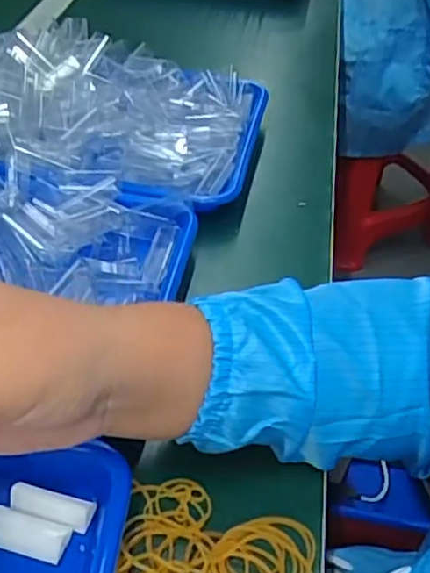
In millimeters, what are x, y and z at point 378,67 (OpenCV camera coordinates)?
(335, -449, 1370)

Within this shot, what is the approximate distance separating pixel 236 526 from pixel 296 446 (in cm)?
5.6

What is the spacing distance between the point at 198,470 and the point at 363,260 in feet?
4.73

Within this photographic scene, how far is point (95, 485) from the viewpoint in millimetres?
372

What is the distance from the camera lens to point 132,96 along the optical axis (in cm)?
67.0

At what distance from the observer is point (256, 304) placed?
14.32 inches

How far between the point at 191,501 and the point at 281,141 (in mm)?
448

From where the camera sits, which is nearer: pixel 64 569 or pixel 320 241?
pixel 64 569

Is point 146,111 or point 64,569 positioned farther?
point 146,111

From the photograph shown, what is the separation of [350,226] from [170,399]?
142.7cm

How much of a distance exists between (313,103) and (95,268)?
17.98 inches

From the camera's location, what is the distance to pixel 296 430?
1.170ft

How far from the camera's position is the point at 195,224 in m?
0.54

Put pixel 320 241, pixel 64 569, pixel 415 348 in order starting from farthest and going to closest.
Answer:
pixel 320 241 > pixel 415 348 > pixel 64 569

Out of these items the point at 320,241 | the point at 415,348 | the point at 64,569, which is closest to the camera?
the point at 64,569

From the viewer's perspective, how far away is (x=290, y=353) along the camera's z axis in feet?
1.16

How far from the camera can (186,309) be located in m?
0.36

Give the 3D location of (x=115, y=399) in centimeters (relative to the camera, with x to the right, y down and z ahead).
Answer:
(-4.9, 5.6, 31.7)

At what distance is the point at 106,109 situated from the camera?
64.1cm

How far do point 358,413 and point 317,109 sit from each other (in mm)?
533

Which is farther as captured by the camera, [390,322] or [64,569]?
[390,322]

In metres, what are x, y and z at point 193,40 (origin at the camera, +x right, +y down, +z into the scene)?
(-0.035, -0.393, 1.064)

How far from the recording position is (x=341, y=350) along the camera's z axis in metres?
0.37
